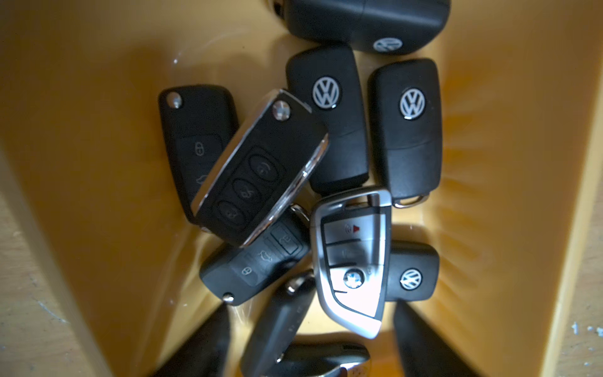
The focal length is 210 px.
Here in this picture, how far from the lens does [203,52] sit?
0.331 feet

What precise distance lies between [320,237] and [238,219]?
39 millimetres

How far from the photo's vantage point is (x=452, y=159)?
116 mm

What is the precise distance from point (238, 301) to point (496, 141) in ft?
0.48

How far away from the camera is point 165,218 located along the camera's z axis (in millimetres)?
101

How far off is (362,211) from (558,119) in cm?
7.4

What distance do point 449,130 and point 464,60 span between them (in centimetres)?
3.1

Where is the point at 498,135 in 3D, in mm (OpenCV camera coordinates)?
(82, -22, 91)

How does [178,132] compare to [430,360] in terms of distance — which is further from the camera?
[178,132]

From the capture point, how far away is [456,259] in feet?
0.39

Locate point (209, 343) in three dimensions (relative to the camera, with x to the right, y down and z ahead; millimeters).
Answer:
(-38, 54, 79)

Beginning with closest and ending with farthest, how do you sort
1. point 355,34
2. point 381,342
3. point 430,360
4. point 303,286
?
point 430,360 → point 355,34 → point 303,286 → point 381,342

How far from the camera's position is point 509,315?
0.308 ft

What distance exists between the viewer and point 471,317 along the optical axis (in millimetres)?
113

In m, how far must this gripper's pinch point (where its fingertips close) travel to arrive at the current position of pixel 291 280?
0.03

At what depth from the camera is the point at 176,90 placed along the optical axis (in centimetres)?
9.1

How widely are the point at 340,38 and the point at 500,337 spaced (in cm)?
14.8

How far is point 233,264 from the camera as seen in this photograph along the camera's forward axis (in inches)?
4.40

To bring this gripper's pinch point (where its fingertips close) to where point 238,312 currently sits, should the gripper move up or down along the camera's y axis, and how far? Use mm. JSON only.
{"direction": "down", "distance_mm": 23}

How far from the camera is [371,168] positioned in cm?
11.7

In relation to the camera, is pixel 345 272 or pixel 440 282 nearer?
pixel 345 272

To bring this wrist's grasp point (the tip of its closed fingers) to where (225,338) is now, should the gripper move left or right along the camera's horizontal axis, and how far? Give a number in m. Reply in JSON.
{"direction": "left", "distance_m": 0.036}

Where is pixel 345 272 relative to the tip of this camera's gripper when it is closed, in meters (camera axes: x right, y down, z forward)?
(0.018, -0.012, 0.010)

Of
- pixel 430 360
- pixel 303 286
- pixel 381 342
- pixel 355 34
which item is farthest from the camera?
pixel 381 342

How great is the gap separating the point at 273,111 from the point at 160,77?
61 mm

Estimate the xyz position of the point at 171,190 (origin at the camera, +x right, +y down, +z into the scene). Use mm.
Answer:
(-68, 0, 104)

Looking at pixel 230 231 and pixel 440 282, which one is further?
pixel 440 282
